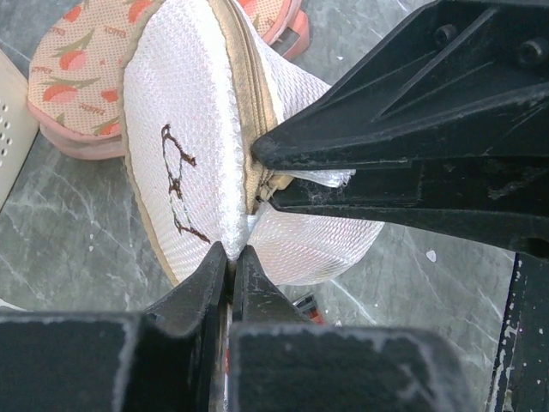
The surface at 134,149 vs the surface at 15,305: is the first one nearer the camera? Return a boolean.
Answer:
True
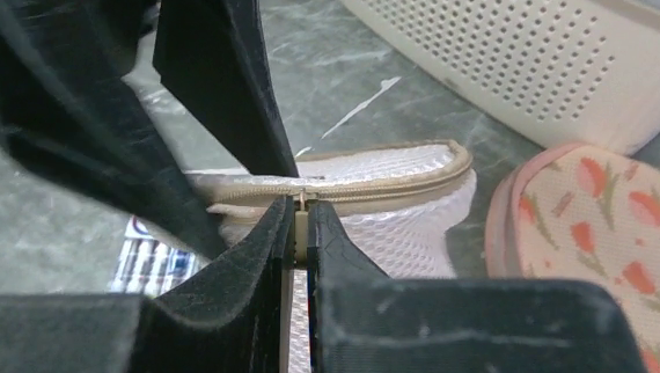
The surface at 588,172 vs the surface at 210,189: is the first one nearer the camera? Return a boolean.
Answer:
False
